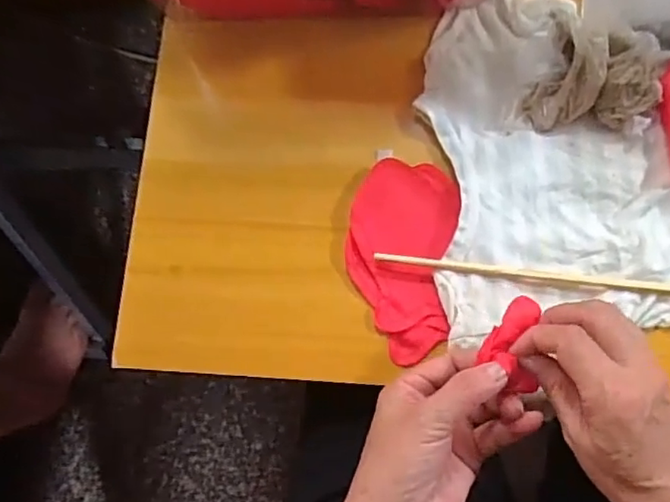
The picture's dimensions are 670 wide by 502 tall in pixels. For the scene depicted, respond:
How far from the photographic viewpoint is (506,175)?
1.386ft

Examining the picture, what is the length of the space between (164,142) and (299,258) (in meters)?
0.137

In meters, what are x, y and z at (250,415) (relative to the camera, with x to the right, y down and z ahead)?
(-0.128, 0.255, 0.936)

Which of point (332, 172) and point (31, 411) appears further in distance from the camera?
point (31, 411)

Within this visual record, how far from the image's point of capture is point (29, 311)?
3.140 ft

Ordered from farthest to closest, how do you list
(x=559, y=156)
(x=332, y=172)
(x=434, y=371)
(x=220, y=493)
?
(x=220, y=493) → (x=332, y=172) → (x=559, y=156) → (x=434, y=371)

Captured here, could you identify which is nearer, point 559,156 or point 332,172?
point 559,156

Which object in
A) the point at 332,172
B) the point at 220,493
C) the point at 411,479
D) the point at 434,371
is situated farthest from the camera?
the point at 220,493

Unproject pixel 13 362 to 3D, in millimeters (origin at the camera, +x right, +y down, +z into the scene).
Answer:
(-458, 168, 950)

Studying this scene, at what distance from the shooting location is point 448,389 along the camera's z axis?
1.047ft

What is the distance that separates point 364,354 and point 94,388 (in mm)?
738

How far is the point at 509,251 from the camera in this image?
0.407 m

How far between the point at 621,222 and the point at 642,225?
0.014 meters

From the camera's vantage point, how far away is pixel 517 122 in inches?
17.19

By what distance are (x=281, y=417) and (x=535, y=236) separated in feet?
2.031

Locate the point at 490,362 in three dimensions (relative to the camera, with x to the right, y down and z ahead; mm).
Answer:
(87, 62, 325)

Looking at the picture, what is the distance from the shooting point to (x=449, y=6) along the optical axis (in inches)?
18.85

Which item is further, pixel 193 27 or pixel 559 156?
pixel 193 27

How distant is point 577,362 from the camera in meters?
0.293

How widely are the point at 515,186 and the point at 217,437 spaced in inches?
26.95

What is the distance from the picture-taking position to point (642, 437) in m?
0.275

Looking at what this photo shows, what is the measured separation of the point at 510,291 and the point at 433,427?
0.421ft

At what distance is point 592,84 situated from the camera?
0.405 meters
